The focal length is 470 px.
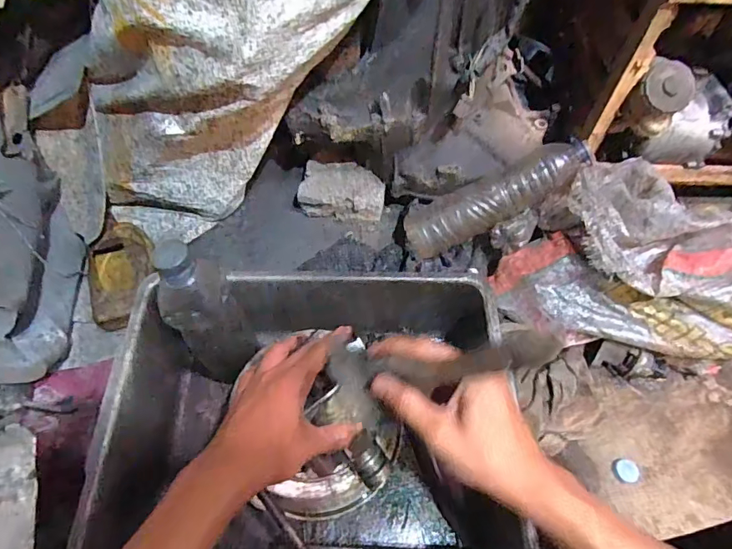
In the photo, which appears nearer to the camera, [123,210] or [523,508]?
[523,508]

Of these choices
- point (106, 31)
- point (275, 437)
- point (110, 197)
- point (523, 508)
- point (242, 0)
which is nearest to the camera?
point (523, 508)

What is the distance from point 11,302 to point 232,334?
347 mm

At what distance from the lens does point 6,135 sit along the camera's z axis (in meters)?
0.689

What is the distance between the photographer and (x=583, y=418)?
716 millimetres

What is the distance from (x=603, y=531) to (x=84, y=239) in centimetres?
84.2

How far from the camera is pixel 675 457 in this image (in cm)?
70.6

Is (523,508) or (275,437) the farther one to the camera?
(275,437)

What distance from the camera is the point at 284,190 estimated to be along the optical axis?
0.980 meters

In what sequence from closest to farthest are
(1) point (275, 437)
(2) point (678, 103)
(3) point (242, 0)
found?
(1) point (275, 437), (3) point (242, 0), (2) point (678, 103)

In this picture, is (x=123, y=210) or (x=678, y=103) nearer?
(x=678, y=103)

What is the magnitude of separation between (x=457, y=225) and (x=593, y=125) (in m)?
0.267

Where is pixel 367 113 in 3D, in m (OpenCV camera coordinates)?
(0.002, -0.262, 0.763)

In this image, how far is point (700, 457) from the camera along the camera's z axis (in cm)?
70.5

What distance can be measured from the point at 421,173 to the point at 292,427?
1.951 feet

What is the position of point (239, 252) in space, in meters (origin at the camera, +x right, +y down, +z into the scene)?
(-0.250, -0.043, 0.914)

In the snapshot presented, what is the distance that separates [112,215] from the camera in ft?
2.819

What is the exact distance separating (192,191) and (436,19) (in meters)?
0.481

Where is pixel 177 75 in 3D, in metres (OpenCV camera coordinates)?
(-0.228, -0.240, 0.560)

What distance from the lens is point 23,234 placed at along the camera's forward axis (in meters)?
0.664

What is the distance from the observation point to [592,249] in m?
0.702

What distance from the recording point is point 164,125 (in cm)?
65.1

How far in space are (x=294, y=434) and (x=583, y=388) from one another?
1.778ft
